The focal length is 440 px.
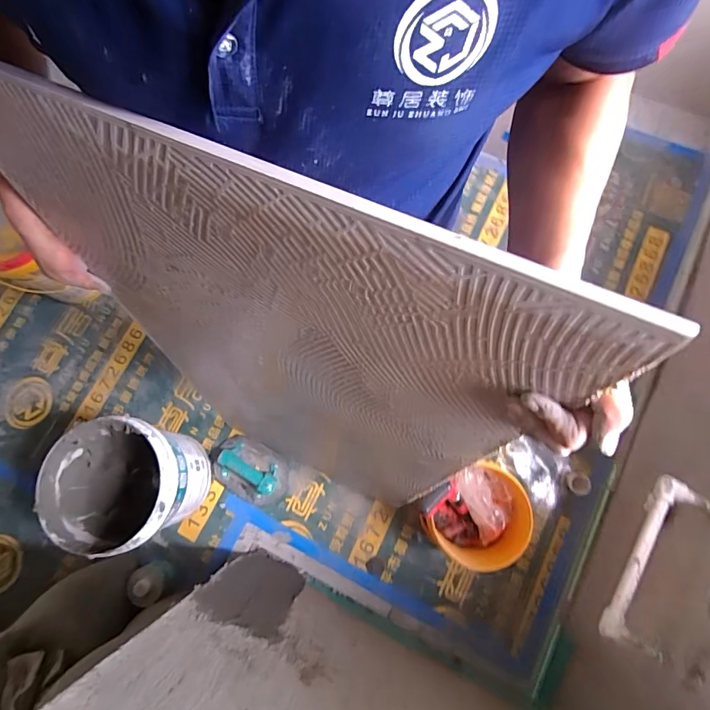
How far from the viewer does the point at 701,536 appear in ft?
3.175

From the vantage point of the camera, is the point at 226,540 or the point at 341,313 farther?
the point at 226,540

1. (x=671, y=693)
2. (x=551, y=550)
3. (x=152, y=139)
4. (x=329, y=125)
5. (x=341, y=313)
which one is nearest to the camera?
(x=329, y=125)

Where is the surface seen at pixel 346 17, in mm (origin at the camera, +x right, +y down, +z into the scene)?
(-4, -151, 193)

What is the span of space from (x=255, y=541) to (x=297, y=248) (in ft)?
3.977

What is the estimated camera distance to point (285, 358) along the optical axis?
548 mm

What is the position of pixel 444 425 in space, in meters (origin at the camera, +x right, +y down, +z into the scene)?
(0.100, 0.080, 0.504)

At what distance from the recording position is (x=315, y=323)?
1.340 feet

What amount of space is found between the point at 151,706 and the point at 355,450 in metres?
0.541

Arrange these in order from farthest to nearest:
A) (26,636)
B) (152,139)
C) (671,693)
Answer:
1. (26,636)
2. (671,693)
3. (152,139)

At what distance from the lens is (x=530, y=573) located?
128.6cm

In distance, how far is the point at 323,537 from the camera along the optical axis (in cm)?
131.3

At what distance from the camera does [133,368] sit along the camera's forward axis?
145.5 centimetres

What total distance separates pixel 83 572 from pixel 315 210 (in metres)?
1.331

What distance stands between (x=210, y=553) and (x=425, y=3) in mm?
1407

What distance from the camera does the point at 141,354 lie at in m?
1.458

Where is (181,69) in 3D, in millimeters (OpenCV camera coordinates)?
(-90, -147, 221)

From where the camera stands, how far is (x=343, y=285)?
328mm

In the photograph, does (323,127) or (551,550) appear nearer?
(323,127)

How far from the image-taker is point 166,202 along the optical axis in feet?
1.087

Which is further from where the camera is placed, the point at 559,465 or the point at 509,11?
the point at 559,465

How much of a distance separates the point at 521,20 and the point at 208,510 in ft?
4.560

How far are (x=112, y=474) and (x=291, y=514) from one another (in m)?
0.526
